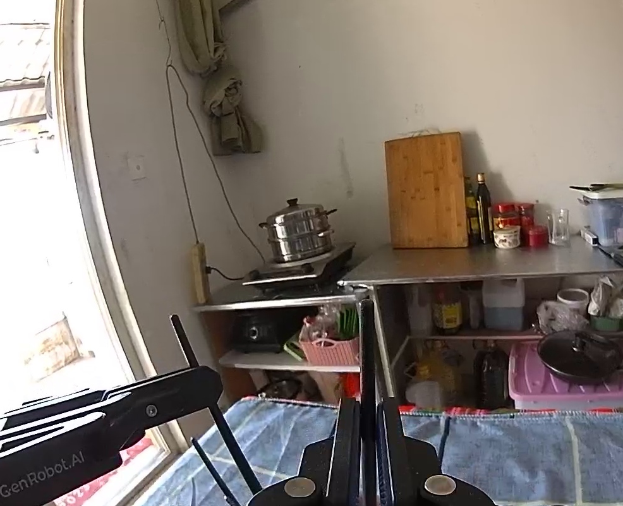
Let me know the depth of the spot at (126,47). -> 124.5 cm from the camera.
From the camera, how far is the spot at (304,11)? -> 151.7 cm or so.
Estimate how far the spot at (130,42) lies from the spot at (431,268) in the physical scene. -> Around 143.2 cm, point to point.
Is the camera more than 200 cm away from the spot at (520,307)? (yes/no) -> no
